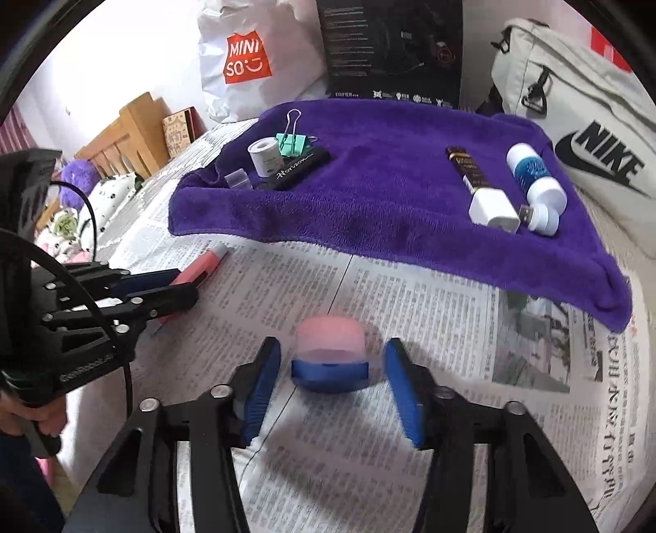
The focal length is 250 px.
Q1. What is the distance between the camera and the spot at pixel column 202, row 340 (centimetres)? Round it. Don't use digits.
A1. Fourteen centimetres

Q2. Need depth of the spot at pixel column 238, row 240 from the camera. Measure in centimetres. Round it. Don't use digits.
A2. Nineteen centimetres

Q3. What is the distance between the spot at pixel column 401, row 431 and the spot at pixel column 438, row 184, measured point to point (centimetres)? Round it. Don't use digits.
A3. Eighteen centimetres

